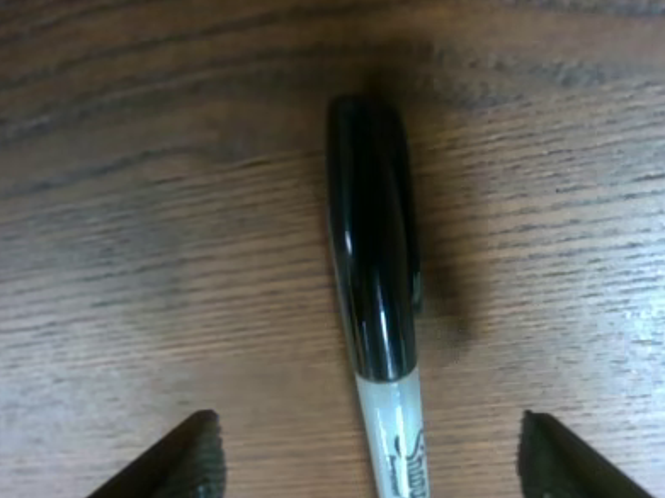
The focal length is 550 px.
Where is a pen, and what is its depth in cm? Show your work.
Location: (373, 230)
Opposite edges: (344, 324), (411, 317)
Span in the image = sqrt((411 - 344)^2 + (324 - 317)^2) = 67 px
Physical span: about 1.2 cm
Depth = focal length * physical span / span in the image = 550 * 1.2 / 67 = 9.9 cm
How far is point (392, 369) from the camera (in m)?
0.102
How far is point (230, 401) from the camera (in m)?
0.126
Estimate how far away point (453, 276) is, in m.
0.106
